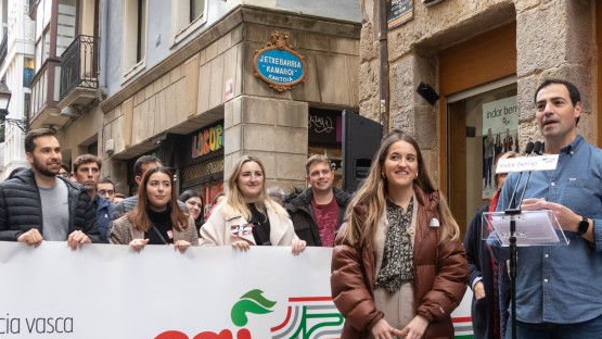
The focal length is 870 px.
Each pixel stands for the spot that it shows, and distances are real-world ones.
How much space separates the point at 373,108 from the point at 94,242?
3603mm

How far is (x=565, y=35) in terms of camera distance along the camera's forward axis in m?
5.97

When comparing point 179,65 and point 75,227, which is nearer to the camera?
point 75,227

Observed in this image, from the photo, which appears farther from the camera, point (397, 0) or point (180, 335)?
point (397, 0)

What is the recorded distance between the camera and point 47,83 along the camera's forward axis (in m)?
22.4

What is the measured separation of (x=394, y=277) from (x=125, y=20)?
1490 cm

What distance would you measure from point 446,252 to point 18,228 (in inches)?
108

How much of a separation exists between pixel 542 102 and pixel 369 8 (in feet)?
15.8

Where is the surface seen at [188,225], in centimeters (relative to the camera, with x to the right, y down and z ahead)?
(-78, 39, 604)

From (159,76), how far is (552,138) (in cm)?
1238

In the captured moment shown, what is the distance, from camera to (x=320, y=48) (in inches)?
499

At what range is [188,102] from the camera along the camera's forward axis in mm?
14091

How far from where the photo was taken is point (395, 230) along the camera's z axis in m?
4.09

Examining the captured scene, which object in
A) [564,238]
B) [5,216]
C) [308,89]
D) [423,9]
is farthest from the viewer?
[308,89]

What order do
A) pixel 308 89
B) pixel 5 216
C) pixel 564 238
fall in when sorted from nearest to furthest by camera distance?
pixel 564 238 < pixel 5 216 < pixel 308 89

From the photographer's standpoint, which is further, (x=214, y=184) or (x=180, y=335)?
(x=214, y=184)

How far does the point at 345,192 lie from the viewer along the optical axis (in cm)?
665

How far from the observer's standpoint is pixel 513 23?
697 cm

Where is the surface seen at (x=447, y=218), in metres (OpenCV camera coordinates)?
(0.70, 0.24, 4.12)

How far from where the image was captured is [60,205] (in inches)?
218

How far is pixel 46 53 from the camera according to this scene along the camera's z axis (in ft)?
78.0

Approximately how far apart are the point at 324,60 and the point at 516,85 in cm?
602

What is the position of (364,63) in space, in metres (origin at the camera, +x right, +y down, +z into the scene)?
(0.62, -1.02, 8.42)
